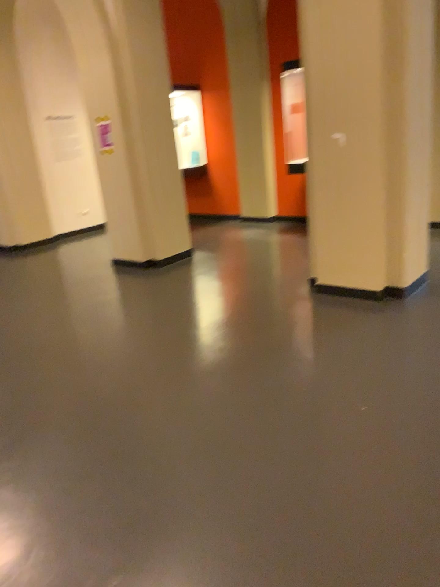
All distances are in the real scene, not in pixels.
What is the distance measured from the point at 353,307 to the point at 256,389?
1.41 metres

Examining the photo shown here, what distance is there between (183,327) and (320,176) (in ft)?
5.23

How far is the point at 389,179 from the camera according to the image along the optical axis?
3.63 meters

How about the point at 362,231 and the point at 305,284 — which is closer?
the point at 362,231

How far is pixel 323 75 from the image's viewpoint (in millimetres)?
3547

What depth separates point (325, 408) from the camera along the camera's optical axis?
2510 mm

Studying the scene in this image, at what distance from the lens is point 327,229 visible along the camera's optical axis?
391 centimetres

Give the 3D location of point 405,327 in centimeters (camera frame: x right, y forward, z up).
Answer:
(128, 335, -28)

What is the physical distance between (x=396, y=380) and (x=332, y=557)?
127cm

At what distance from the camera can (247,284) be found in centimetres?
466

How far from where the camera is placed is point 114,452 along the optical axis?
2336 mm

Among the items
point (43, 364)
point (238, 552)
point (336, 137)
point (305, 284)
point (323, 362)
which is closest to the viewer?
point (238, 552)

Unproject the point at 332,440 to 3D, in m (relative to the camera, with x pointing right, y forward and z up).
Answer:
(0.52, 2.25, -0.71)

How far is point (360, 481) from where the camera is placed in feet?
6.50

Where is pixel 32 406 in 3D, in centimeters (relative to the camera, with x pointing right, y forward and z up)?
(-109, 285, -69)

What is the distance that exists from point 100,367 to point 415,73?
3.08 meters

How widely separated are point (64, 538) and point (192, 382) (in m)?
1.20

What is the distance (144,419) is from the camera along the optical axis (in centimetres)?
258

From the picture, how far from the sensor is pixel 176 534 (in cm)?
181

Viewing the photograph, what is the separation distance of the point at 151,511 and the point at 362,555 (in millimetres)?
806

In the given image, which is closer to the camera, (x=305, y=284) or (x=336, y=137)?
(x=336, y=137)

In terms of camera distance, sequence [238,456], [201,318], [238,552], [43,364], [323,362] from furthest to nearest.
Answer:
1. [201,318]
2. [43,364]
3. [323,362]
4. [238,456]
5. [238,552]
